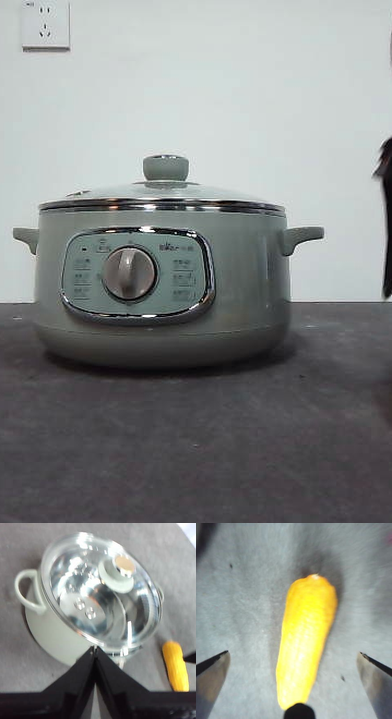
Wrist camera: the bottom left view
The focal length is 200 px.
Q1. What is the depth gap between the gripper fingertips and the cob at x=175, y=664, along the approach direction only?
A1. I'd say 29.7 cm.

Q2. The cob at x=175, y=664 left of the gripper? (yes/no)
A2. No.

